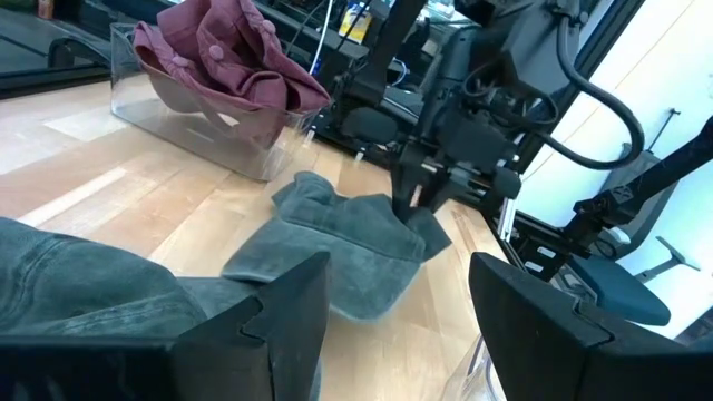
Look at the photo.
Question: How far is the grey hat near (380, 246) beyond where the jaws currently end, along the gripper axis?
Answer: roughly 18.6 centimeters

